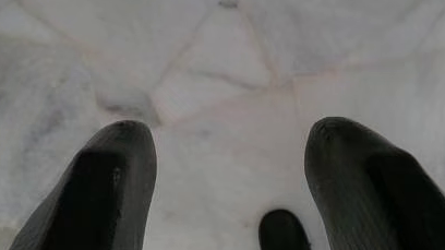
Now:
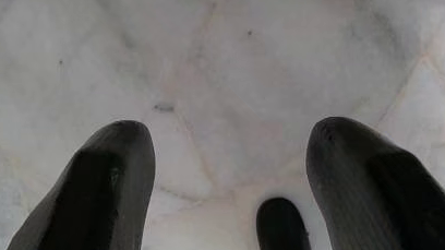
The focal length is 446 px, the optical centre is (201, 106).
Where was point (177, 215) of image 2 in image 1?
[237, 101]
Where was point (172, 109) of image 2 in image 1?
[236, 6]
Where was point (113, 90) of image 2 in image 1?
out of view
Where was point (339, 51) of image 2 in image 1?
out of view
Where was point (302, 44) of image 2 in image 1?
out of view
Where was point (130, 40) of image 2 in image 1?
out of view
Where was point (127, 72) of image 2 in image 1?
out of view
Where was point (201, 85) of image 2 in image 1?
out of view
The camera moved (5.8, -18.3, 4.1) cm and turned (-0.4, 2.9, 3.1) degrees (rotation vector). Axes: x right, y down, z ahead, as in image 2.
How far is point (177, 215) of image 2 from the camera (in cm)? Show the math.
Match in image 1: (237, 101)
Lens distortion: small
Corrected for the turn = (237, 101) rotated by (0.4, -2.9, -3.1) degrees = (214, 97)
Disparity in y = 97 - 215 = -118 px
Pixels from centre = 97 - 106 = -9 px
Depth = (focal length × move down - pixels from centre × move ahead) / disparity = (446 × (-18.3) - (-9) × 4.1) / (-118) = (-8161.8 - (-36.9)) / (-118) = -8124.9 / (-118) = 68.9 cm
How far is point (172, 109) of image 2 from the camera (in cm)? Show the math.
Match in image 1: (236, 6)
Lens distortion: small
Corrected for the turn = (236, 6) rotated by (0.4, -2.9, -3.1) degrees = (208, 2)
Disparity in y = 2 - 109 = -107 px
Pixels from centre = 2 - 106 = -104 px
Depth = (focal length × move down - pixels from centre × move ahead) / disparity = (446 × (-18.3) - (-104) × 4.1) / (-107) = (-8161.8 - (-426.4)) / (-107) = -7735.4 / (-107) = 72.3 cm
